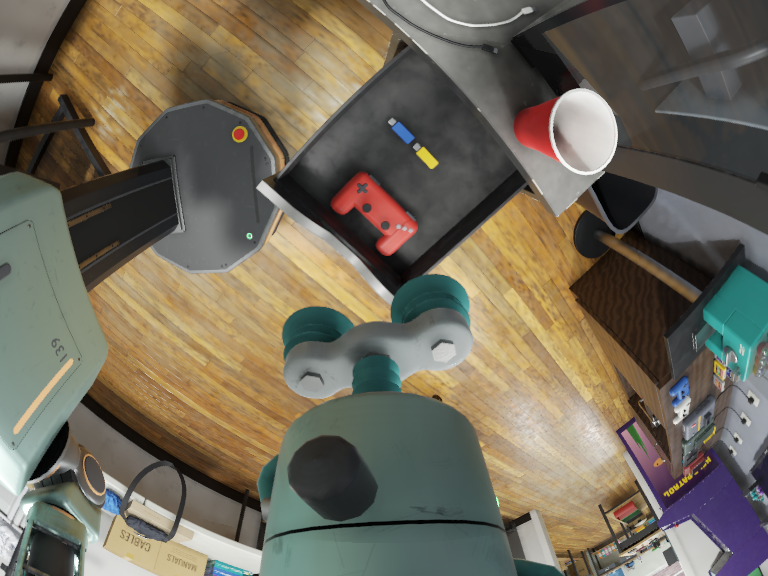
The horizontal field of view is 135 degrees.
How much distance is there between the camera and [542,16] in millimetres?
273

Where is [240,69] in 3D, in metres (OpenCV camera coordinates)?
(-0.505, -0.769, 0.886)

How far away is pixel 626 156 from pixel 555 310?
1.266m

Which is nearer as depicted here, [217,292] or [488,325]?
[217,292]

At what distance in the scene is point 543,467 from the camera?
2135mm

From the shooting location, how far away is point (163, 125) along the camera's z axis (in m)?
0.733

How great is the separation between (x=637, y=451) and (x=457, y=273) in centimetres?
220.6

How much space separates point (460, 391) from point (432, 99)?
4.786ft

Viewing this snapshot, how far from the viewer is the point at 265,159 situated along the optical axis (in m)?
0.819

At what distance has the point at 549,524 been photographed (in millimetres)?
2975

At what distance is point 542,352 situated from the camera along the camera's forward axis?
153.4 centimetres

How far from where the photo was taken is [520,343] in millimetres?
1493

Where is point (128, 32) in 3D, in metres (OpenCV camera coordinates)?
(-1.030, -1.030, 0.720)

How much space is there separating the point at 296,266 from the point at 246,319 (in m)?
0.359

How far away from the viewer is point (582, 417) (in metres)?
1.863

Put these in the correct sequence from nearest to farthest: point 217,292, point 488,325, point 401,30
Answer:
1. point 401,30
2. point 217,292
3. point 488,325

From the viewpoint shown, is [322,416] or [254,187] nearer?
[322,416]

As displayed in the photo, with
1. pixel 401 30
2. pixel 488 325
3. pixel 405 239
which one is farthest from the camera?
pixel 488 325

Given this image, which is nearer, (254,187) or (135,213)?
(135,213)

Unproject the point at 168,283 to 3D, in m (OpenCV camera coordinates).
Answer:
(-0.969, -0.020, 1.240)

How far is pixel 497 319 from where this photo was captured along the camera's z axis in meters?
1.417

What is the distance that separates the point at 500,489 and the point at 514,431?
0.867m

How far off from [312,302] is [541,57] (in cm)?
119.0
